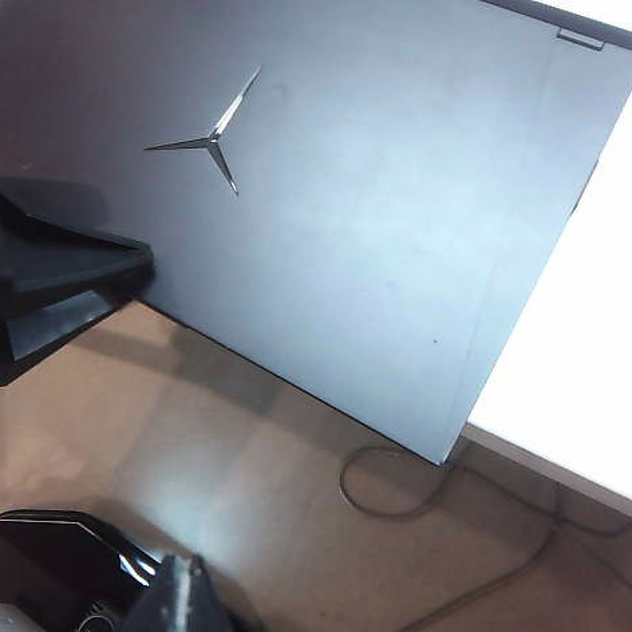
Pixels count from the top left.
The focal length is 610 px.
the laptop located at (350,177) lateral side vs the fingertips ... Right
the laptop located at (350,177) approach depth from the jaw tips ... 0.249 meters
